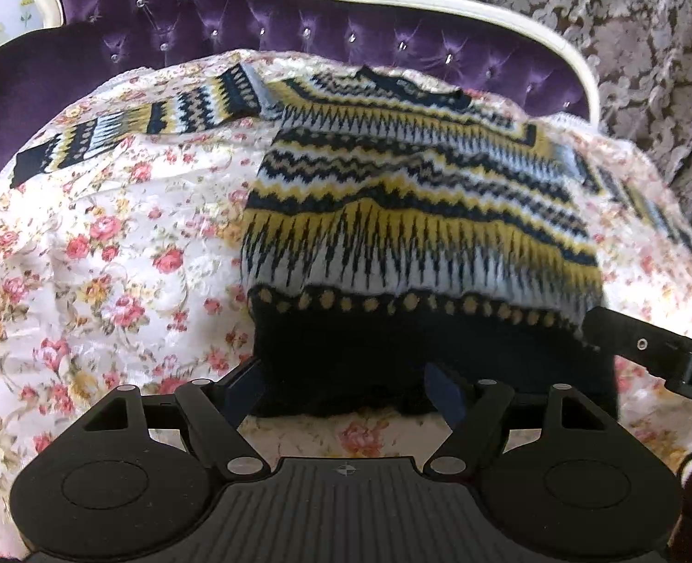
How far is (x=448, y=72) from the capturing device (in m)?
0.543

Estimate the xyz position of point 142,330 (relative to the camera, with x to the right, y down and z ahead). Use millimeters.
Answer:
(-140, 33, 205)

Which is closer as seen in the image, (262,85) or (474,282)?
(474,282)

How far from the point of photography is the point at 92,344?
0.609 feet

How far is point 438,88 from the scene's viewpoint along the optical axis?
1.678 feet

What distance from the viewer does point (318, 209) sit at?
0.915 feet

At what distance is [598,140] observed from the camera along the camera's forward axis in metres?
0.546

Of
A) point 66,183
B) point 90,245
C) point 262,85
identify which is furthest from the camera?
point 262,85

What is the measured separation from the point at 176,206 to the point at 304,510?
11.15 inches

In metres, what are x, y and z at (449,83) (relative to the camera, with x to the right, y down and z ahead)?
(0.198, -0.377, 0.555)

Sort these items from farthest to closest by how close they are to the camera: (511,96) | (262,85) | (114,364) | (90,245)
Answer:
1. (511,96)
2. (262,85)
3. (90,245)
4. (114,364)

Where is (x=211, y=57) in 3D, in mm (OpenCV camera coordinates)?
(-245, -410, 496)

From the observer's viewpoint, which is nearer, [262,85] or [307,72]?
[262,85]

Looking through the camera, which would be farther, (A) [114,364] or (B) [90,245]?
(B) [90,245]

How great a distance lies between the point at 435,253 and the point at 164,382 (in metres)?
0.217

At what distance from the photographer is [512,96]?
55.2cm

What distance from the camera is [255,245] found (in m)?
0.250

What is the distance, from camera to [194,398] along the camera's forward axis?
0.086 m

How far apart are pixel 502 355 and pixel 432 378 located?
0.130 metres

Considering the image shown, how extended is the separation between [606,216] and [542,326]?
0.280m

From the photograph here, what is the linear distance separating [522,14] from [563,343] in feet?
2.047

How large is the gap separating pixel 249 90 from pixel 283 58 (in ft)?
0.683

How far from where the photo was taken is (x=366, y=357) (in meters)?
0.212
